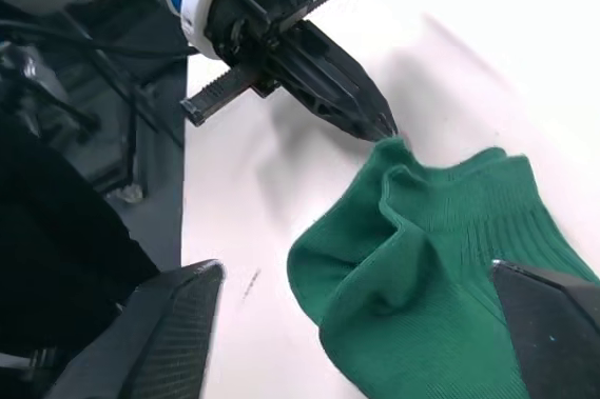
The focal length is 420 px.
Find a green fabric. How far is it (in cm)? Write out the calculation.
Pixel: (441, 325)
Opposite edges: (331, 359), (552, 219)
Apparent span = √((552 − 331)² + (359 − 219)²) = 262 px
True span ≈ 10.5 cm
Distance = focal length × true span / apparent span = 420 × 10.5 / 262 = 16.8 cm
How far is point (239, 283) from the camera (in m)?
0.238
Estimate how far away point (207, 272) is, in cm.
9.1
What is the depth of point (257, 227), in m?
0.259
